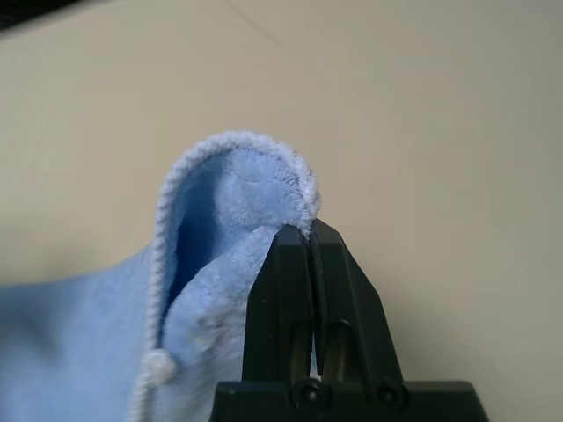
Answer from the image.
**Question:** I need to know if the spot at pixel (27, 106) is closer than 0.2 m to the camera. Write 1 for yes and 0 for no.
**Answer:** 0

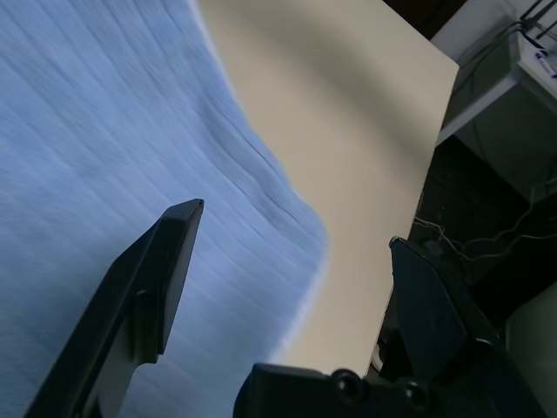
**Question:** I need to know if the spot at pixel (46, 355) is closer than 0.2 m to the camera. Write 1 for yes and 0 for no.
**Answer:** 1

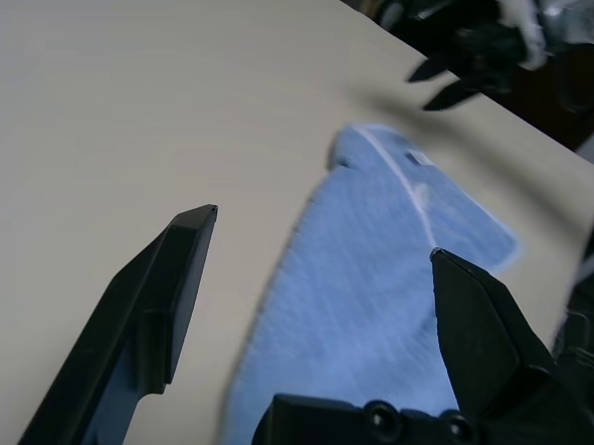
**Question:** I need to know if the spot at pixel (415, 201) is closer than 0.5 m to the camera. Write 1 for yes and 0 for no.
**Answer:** 1

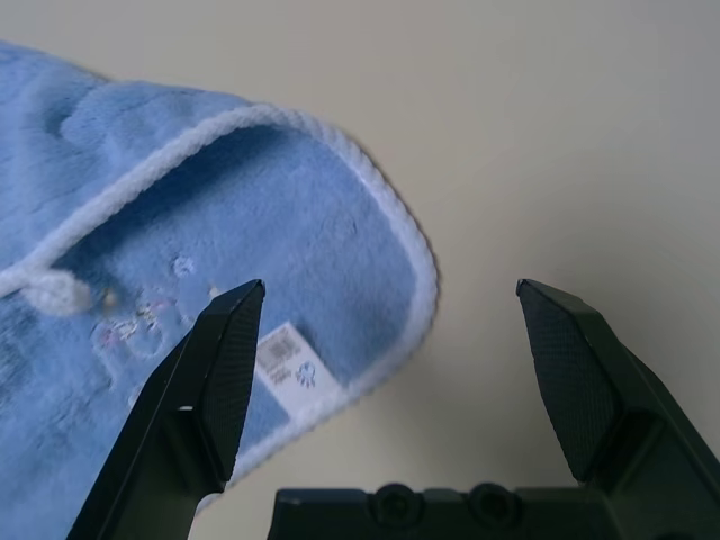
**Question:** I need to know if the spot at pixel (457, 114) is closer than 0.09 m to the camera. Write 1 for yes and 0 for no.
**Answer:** 0

